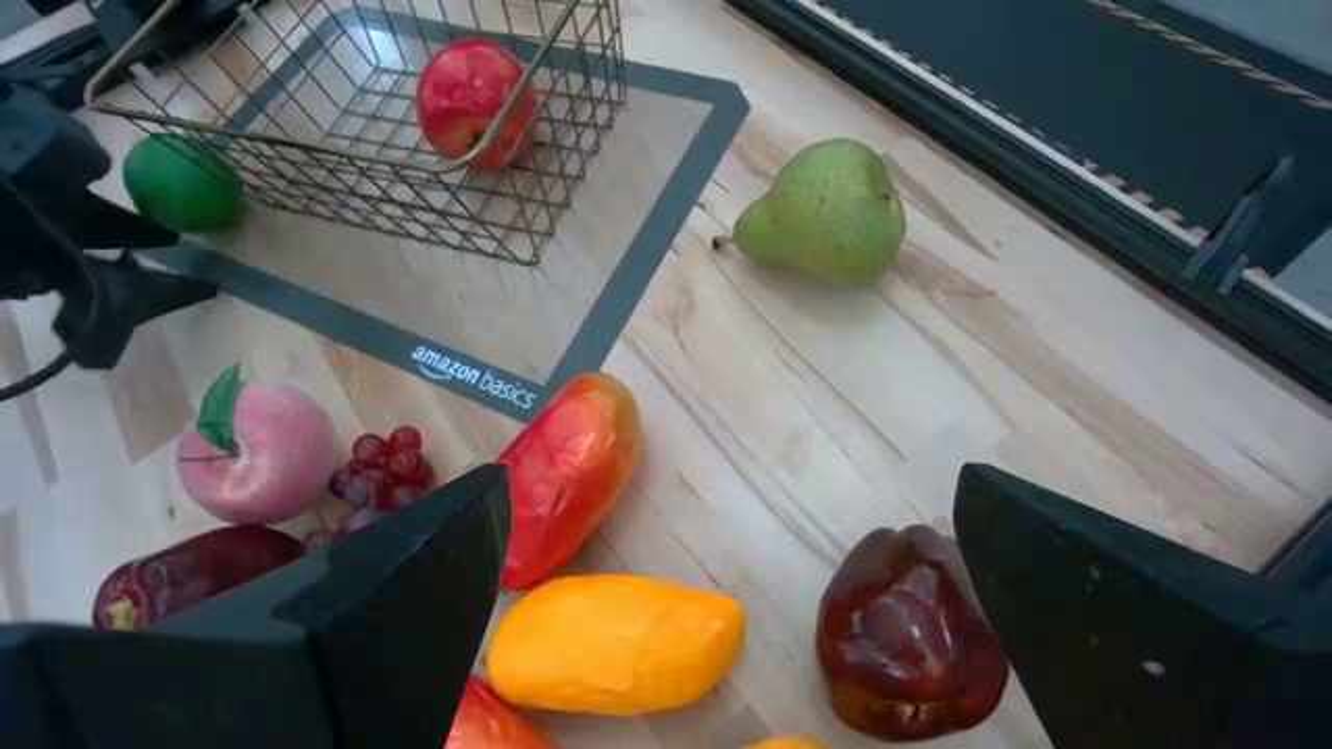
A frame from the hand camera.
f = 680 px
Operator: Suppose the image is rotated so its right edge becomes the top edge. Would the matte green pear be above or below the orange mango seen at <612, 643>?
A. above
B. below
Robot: A
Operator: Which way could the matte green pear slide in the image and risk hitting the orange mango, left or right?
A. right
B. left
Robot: B
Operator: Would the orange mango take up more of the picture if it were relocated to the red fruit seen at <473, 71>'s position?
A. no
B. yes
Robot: A
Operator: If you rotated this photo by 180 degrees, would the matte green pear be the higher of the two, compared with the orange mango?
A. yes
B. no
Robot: B
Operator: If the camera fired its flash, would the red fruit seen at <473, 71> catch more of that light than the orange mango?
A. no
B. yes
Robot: A
